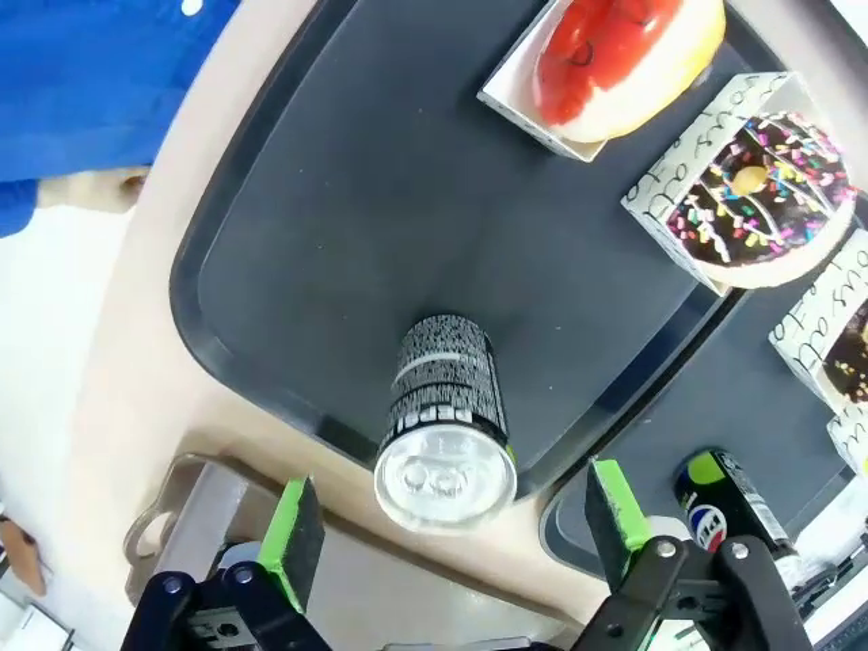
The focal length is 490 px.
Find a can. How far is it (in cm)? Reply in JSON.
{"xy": [445, 422], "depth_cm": 16.1}
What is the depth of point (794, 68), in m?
0.20
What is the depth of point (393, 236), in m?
0.25
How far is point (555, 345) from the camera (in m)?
0.27
